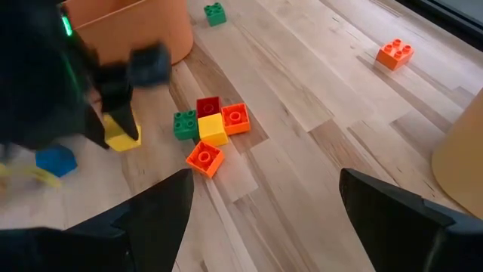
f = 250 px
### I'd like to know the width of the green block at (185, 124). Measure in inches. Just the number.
1.2

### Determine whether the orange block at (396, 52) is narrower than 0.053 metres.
yep

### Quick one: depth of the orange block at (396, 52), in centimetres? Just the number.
33.1

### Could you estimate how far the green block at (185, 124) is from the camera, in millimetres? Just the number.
318

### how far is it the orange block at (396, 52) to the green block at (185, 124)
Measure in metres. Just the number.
0.301

